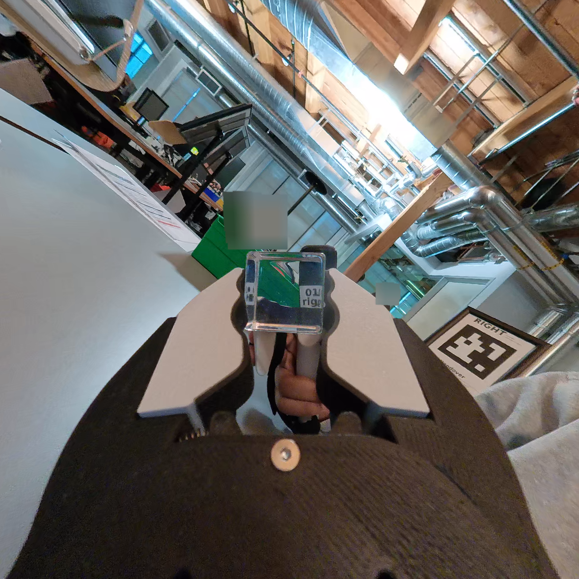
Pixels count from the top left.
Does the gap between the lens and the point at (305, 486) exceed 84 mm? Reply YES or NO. NO
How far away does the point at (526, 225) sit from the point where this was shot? 2147 mm
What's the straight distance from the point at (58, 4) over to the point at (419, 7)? 3507 mm
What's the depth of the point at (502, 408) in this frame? 326 mm
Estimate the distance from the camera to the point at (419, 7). 2315 mm
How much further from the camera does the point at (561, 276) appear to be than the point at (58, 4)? 1995 mm
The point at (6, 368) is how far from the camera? 117 mm
